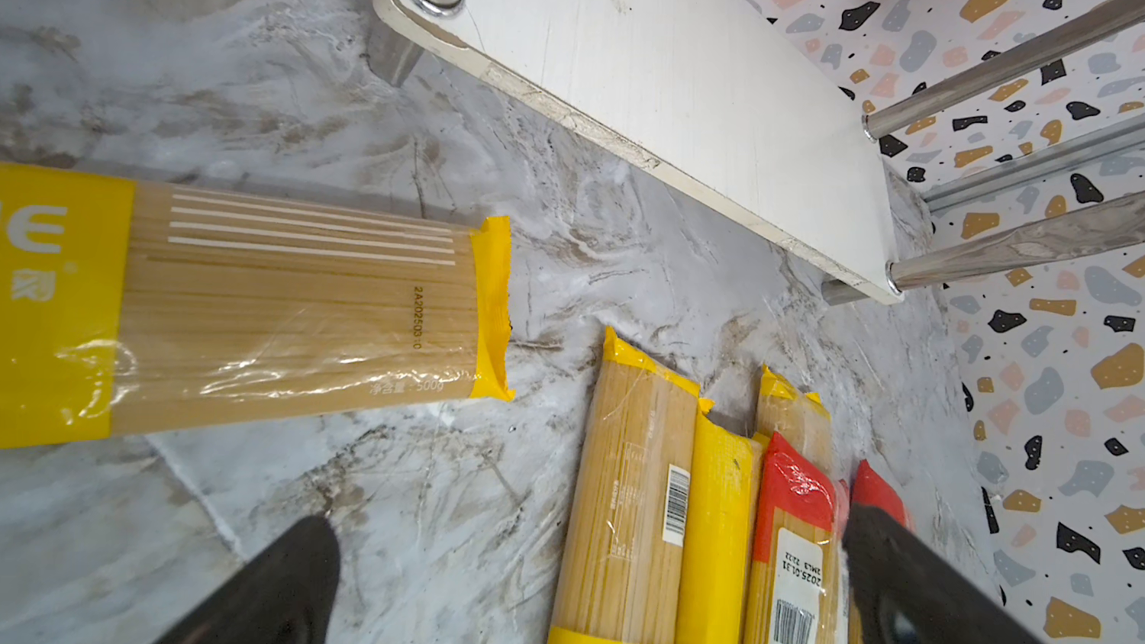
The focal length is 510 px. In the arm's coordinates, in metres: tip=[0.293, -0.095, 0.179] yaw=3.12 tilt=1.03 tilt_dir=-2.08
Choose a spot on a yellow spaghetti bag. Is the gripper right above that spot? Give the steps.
Yellow spaghetti bag: pixel (188, 317)
Where the gripper would land: (335, 513)
Error right in the image ≈ -0.066 m
Error up in the image ≈ 0.062 m
Image right, in the arm's axes = (cos(yaw), sin(yaw)) = (cos(3.12), sin(3.12)) = (-1.000, 0.022)
Image up, in the arm's axes = (-sin(yaw), cos(yaw)) = (-0.022, -1.000)
Move = error right · image right + error up · image up = -0.066 · (-1.000, 0.022) + 0.062 · (-0.022, -1.000) = (0.065, -0.063) m
Target = tip + move = (0.293, -0.095) + (0.065, -0.063) = (0.358, -0.158) m
Distance to move = √(0.065² + (-0.063)²) = 0.091 m
Lined up (within 0.02 m)? 0.091 ≥ 0.02, so no
